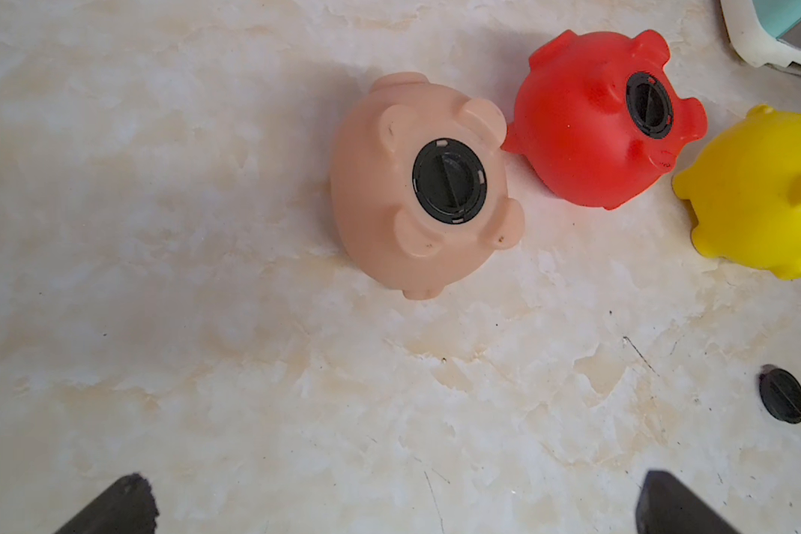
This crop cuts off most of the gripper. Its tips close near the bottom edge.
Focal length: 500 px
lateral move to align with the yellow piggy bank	Right: 27.1 cm
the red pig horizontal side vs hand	Right
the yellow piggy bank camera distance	35.4 cm
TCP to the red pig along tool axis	24.6 cm
